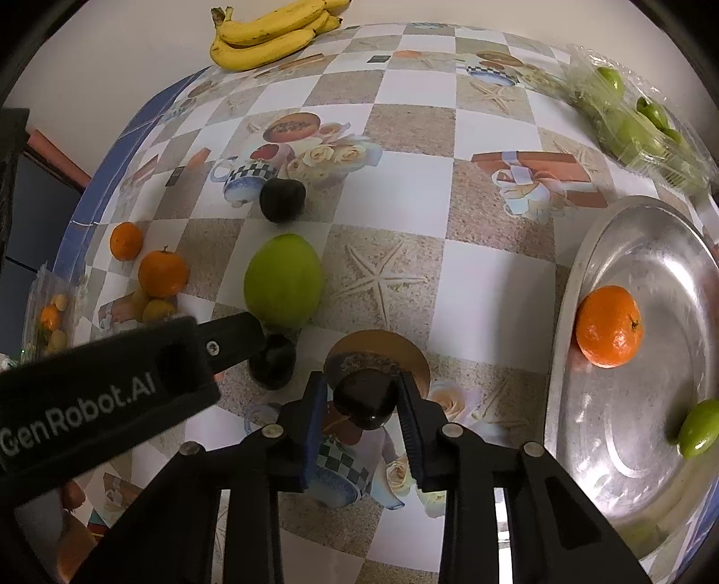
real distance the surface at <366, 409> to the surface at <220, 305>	4.5 inches
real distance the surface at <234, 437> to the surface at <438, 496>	4.6 inches
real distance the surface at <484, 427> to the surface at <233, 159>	10.3 inches
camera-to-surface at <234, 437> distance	5.4 inches
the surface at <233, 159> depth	7.7 inches
